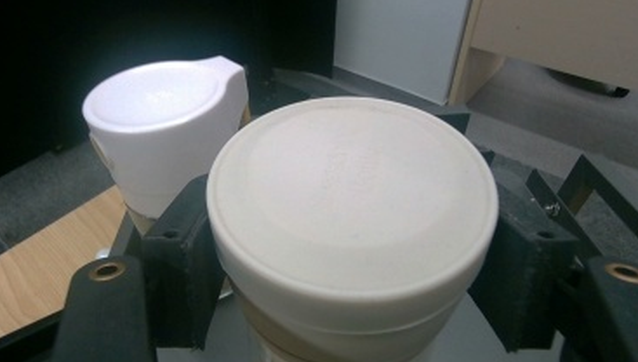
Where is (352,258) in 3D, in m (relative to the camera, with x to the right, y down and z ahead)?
(0.006, 0.014, 0.068)

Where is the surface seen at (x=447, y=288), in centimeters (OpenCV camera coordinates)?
(2.3, 1.9, 6.8)

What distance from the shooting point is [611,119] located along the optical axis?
5.511 ft

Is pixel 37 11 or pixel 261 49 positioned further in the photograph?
pixel 261 49

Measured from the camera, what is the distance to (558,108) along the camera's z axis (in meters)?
1.749

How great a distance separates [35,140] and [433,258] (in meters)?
1.666

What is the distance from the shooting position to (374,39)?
5.475ft

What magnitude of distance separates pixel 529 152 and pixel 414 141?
167.0cm

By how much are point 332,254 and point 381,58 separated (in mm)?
1761

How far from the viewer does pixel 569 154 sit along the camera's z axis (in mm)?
1523

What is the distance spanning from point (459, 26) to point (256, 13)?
0.811 metres

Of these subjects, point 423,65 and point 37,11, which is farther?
point 423,65

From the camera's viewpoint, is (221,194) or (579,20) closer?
(221,194)

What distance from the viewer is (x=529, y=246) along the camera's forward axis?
76 millimetres

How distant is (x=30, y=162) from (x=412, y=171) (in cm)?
184.0

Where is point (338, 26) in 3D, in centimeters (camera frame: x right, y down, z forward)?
(8.9, -72.1, 175.3)

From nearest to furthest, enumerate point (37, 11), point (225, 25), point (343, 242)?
point (343, 242), point (37, 11), point (225, 25)

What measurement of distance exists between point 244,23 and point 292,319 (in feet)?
5.632

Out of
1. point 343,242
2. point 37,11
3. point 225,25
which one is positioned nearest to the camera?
point 343,242

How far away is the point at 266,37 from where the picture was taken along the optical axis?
1.632 meters

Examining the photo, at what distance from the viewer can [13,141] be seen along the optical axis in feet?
4.238

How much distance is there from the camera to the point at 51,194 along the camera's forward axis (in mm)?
1359

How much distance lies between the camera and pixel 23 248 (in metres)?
0.433
